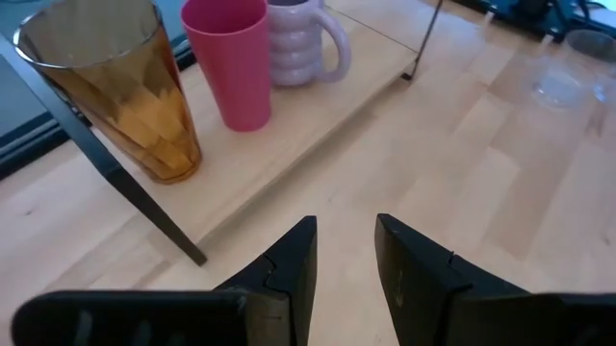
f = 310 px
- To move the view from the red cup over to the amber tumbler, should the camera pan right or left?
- Left
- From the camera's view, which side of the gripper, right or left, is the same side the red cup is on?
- Left
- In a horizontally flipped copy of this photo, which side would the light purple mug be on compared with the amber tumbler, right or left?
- Left
